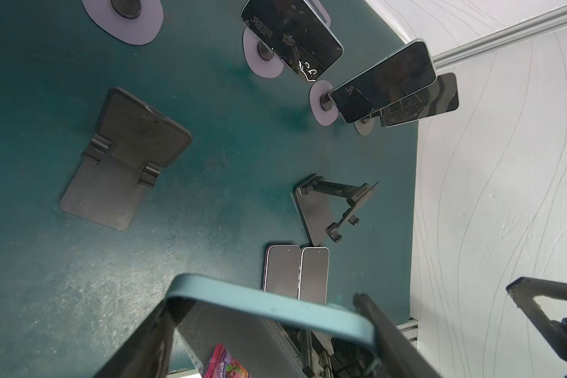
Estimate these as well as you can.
[INFO] the phone at (x=405, y=72) measured width: 7 centimeters
[INFO] camera range to the phone at (x=405, y=72): 37 centimeters
[INFO] sensor-to-black stand at (x=310, y=199) distance: 45 centimeters
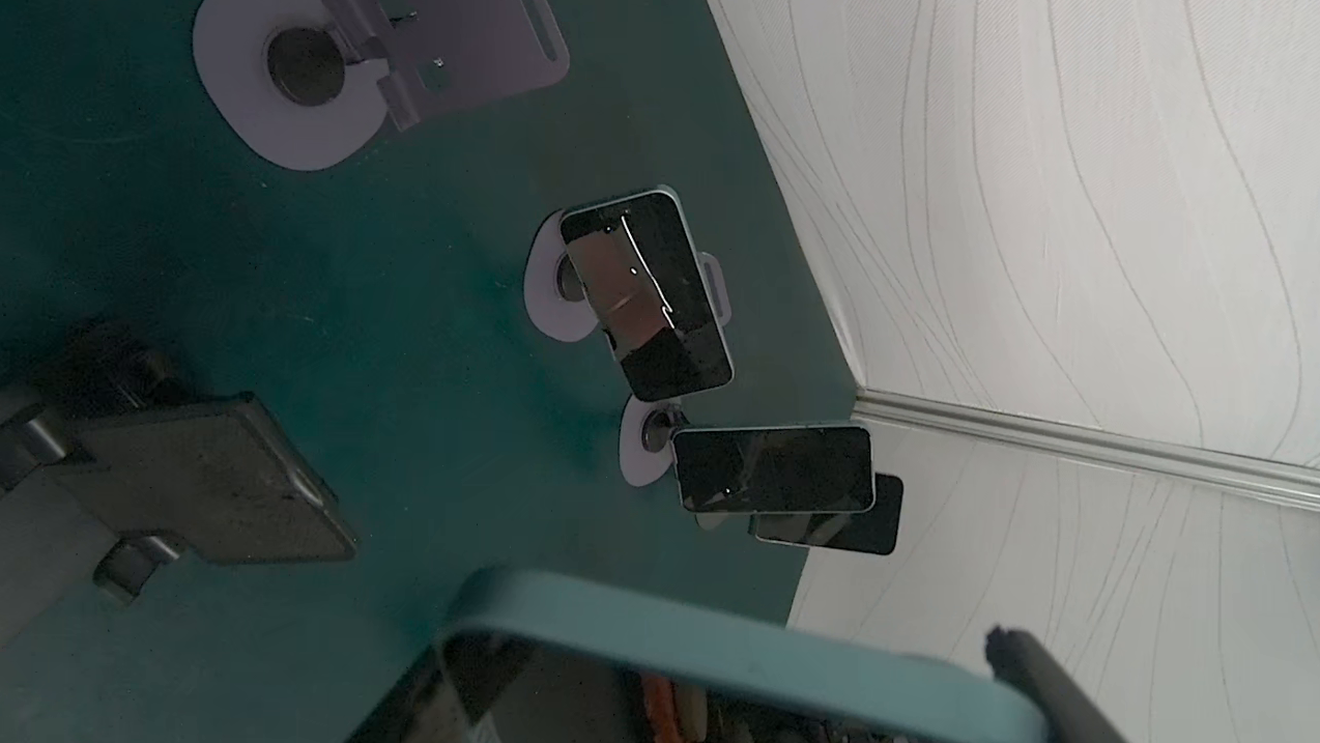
[INFO] camera range to the phone at (x=744, y=469): 52 centimeters
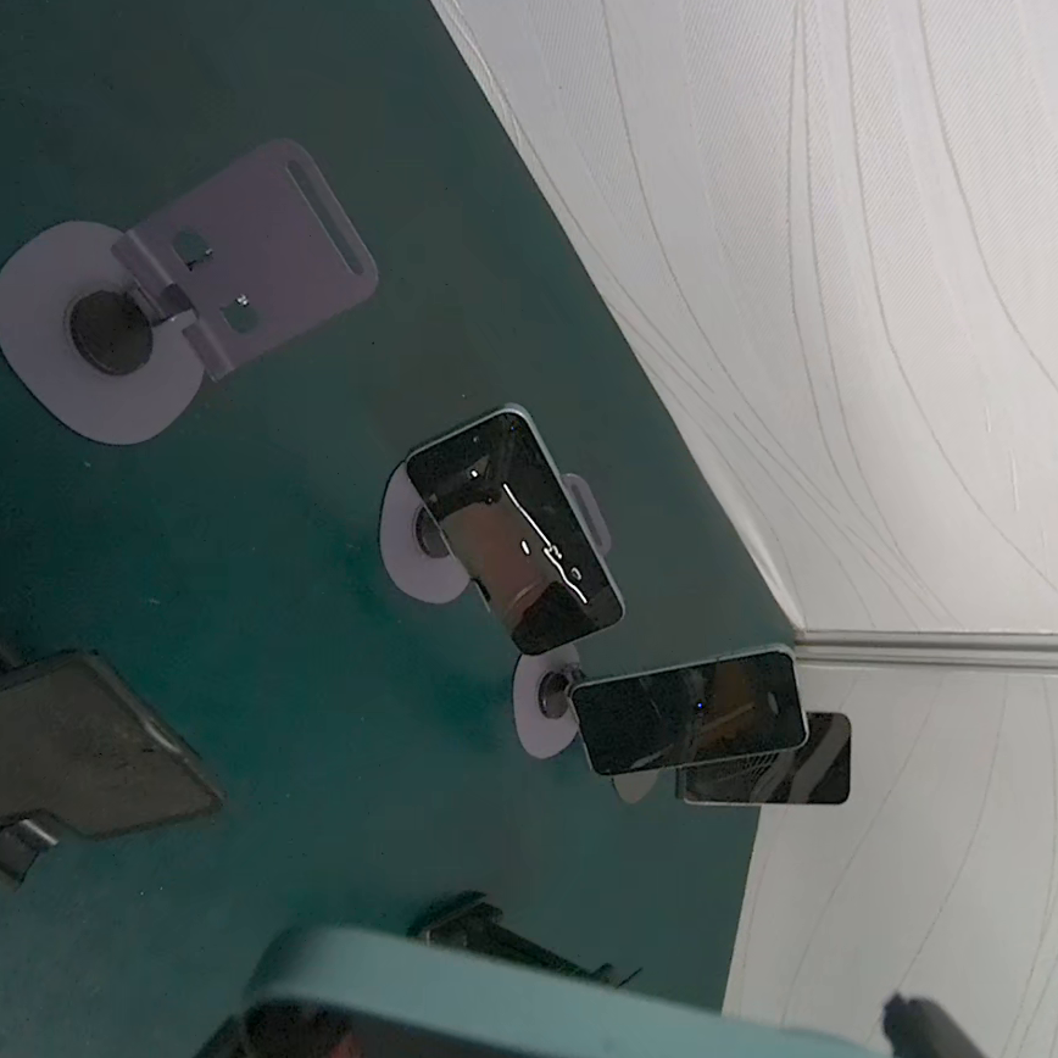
[INFO] camera range to the phone at (x=714, y=708): 53 centimeters
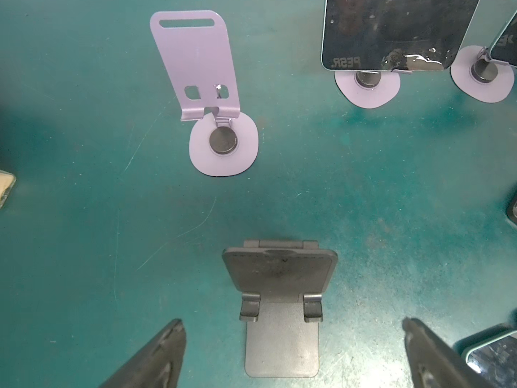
[INFO] camera range to the lilac phone stand at (x=193, y=45): 20 centimeters
